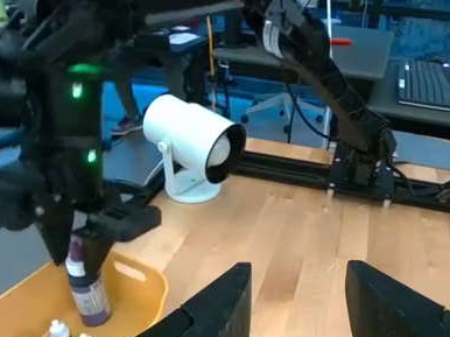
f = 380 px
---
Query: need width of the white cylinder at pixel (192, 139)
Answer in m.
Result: 0.167
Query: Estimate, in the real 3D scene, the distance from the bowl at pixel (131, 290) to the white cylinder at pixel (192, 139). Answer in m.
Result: 0.267
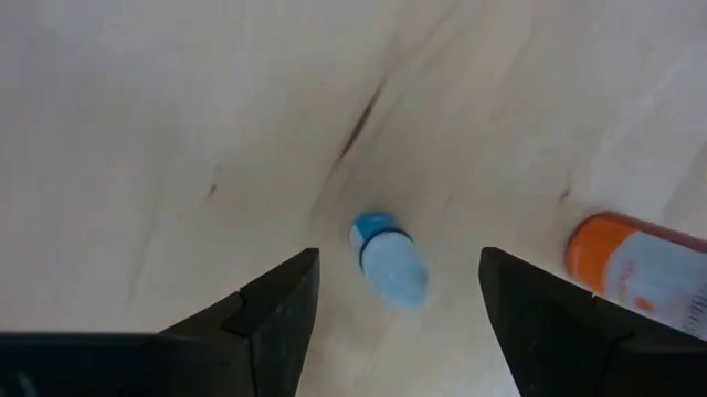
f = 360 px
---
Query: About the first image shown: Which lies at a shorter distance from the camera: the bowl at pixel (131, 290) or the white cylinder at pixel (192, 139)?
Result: bowl
